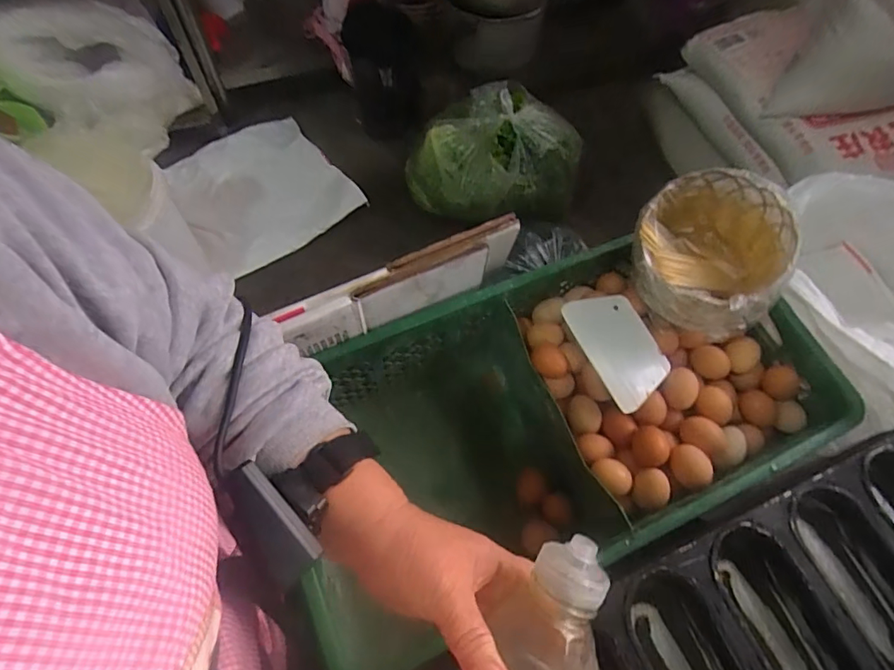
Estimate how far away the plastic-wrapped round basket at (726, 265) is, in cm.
60.8
